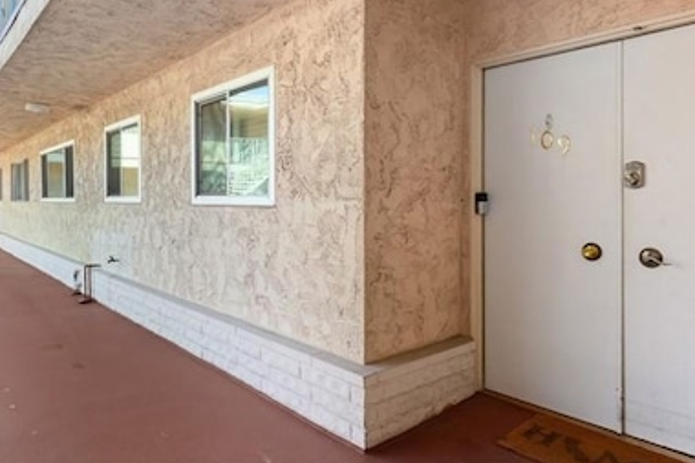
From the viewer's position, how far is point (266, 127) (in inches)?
143

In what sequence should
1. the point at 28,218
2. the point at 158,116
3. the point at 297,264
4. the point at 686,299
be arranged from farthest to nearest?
1. the point at 28,218
2. the point at 158,116
3. the point at 297,264
4. the point at 686,299

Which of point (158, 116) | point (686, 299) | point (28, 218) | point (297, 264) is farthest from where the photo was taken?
point (28, 218)

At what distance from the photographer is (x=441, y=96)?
10.8 ft

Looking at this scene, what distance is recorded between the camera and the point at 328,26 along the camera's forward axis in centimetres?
298

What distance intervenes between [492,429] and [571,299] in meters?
0.91

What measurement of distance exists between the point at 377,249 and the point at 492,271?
99 cm

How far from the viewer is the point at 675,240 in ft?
9.17

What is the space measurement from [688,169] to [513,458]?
176 centimetres

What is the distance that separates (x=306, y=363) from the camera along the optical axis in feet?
10.3

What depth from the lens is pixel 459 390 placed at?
3.45m

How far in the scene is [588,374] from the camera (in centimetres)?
316

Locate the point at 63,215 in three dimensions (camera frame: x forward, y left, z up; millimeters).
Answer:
(8065, 5041, 295)

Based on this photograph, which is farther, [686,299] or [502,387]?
[502,387]

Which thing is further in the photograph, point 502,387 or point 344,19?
point 502,387

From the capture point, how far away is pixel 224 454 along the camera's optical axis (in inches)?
107

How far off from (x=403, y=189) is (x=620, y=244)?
4.07 ft

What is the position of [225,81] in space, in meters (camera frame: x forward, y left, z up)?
(3.96, 1.05, 1.28)

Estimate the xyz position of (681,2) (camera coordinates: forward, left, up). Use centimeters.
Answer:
(258, -166, 116)

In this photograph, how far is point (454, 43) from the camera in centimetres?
335

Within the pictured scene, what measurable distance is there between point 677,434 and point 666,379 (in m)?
0.27

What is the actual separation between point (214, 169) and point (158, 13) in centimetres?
142
